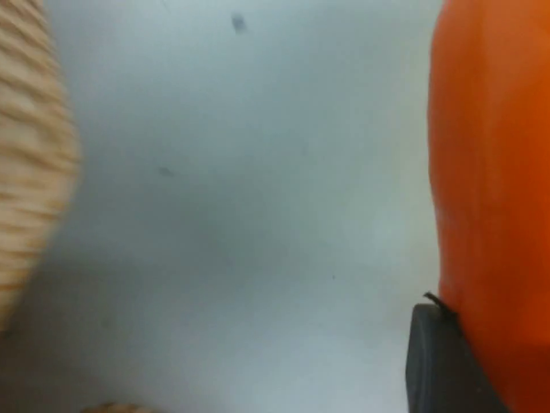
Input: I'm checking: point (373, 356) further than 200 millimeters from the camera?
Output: Nope
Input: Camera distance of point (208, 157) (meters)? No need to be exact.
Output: Around 0.16 meters
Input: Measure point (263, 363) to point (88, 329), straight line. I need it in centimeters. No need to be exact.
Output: Around 6 centimeters
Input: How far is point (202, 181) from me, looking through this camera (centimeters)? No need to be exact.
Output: Around 16 centimeters
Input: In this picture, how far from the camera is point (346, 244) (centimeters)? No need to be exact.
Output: Around 15 centimeters
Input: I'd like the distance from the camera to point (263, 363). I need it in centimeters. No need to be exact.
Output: Around 16 centimeters
